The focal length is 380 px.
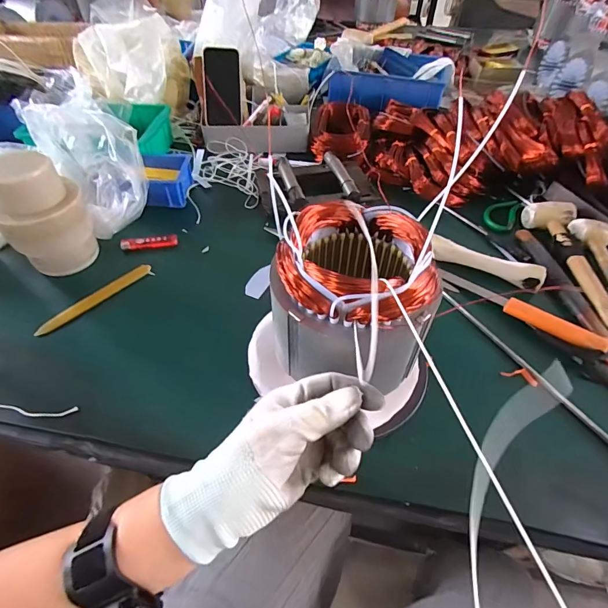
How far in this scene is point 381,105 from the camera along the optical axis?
0.96 meters

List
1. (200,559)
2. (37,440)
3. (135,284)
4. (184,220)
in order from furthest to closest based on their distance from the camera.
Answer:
1. (184,220)
2. (135,284)
3. (37,440)
4. (200,559)

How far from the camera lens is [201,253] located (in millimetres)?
598

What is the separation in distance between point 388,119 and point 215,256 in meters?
0.49

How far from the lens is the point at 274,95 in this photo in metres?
0.77

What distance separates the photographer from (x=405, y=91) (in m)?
0.94

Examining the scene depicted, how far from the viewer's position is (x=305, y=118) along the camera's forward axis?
0.77 meters

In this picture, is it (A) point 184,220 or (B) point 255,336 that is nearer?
(B) point 255,336

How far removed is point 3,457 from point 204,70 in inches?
35.29

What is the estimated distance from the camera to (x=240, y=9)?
2.493 feet

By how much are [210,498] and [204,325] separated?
1.095 feet

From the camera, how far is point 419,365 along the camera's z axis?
438 mm

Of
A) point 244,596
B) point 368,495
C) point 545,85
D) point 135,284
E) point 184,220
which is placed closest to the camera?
point 368,495

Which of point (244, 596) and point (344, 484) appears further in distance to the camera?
point (244, 596)

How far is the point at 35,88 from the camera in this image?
2.463 ft

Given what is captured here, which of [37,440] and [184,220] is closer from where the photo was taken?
[37,440]

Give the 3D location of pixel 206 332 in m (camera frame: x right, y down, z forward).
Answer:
(-0.143, 0.042, 0.549)

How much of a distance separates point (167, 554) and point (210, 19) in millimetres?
934

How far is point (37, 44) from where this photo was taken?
0.83 metres

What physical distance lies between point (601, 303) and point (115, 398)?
0.64 m

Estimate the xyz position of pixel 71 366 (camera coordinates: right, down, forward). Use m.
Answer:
(-0.284, 0.077, 0.458)

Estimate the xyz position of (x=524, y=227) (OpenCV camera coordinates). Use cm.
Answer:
(38.0, -13.2, 64.5)

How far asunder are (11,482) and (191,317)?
2.037 feet
